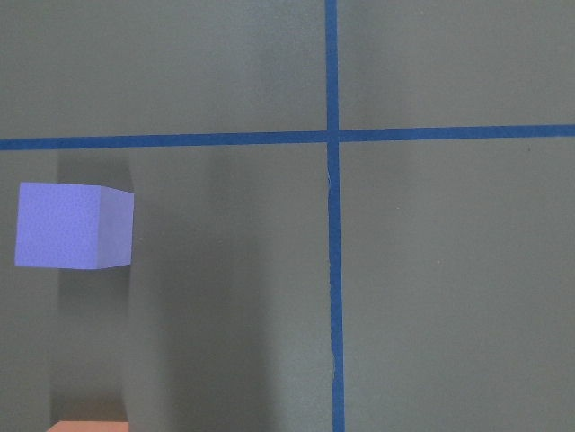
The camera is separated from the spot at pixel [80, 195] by 12 inches.
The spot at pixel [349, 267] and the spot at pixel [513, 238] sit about 5 inches from each other.
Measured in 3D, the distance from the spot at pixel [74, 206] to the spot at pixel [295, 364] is 8 inches.
